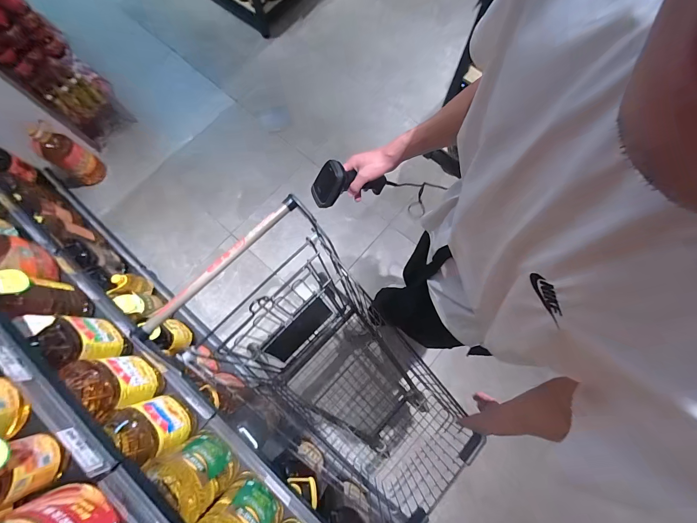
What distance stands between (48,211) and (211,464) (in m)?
1.197

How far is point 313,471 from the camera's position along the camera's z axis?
1.044 meters

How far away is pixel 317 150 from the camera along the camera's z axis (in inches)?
69.36

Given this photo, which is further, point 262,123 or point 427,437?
point 262,123

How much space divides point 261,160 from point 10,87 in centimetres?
100.2

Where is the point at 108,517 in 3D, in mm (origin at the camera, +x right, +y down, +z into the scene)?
(-366, 391, 462)

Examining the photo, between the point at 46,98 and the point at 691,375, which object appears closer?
the point at 691,375

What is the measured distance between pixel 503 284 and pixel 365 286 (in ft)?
3.780

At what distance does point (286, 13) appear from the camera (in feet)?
5.896

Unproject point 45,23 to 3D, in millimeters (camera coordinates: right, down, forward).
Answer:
(-1211, -951, 1210)

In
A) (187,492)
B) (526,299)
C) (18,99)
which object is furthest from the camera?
(18,99)

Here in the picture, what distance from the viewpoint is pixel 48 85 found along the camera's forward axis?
1.349 meters

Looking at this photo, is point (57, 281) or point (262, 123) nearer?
point (57, 281)

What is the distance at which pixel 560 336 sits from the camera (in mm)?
255

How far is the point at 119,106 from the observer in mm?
1608

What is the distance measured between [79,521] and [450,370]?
1.282 m

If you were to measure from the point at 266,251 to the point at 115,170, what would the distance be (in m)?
0.995

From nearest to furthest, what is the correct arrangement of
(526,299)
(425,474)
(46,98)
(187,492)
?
1. (526,299)
2. (187,492)
3. (425,474)
4. (46,98)

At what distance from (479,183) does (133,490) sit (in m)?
0.728

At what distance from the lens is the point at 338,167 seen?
0.609m

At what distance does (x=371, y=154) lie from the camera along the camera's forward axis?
0.614m

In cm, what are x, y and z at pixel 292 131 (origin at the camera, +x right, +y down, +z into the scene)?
(-32.6, -76.0, 177.3)

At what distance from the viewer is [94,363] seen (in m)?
0.749
